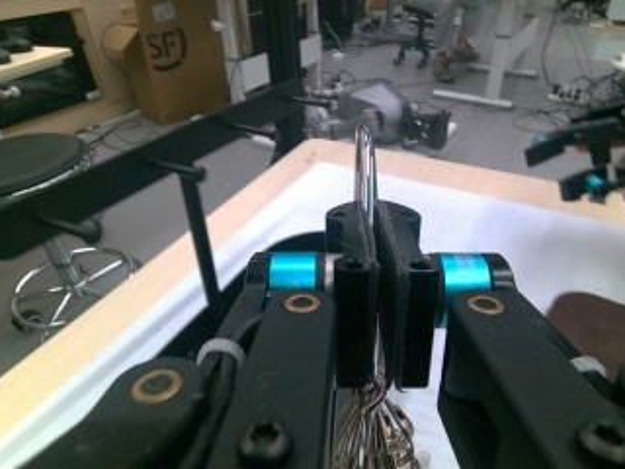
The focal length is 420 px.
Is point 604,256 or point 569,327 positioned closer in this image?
point 569,327

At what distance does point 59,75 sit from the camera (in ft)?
7.403

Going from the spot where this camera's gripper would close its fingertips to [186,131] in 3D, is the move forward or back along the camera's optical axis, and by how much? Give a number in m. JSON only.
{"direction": "forward", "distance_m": 0.147}

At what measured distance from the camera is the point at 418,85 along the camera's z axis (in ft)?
9.475

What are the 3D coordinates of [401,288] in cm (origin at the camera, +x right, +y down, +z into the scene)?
(1.7, 1.0, 8.1)

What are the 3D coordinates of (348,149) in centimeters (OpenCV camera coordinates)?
(6.1, -14.1, 70.1)

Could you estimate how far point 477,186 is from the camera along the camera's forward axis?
0.585 metres

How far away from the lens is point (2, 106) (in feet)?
6.949

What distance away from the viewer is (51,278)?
54.99 inches

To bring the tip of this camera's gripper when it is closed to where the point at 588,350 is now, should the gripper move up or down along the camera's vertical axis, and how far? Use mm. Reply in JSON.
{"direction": "down", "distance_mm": 81}

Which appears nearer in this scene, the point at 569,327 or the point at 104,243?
the point at 569,327

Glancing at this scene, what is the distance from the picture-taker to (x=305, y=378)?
0.057 m

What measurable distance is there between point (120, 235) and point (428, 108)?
1809mm

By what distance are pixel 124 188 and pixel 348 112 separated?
190.2cm

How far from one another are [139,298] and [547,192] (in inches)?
20.90

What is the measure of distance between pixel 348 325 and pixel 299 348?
24 mm

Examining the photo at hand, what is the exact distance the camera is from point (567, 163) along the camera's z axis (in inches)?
76.33

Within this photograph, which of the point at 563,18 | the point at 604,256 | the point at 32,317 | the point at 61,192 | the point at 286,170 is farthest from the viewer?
the point at 563,18

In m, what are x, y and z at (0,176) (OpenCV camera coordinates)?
(-0.649, -0.120, 0.903)

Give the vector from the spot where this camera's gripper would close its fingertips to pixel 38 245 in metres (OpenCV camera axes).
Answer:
(-0.144, -0.001, 0.090)

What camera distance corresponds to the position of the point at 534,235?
0.474 metres

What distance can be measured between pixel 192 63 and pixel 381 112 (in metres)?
1.178

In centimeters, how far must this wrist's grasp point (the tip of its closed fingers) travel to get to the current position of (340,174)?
50.8

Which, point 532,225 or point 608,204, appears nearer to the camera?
point 532,225

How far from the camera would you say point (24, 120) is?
220.7cm

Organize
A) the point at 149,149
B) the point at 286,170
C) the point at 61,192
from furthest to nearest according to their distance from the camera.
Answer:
the point at 286,170
the point at 149,149
the point at 61,192

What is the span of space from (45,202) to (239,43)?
2128mm
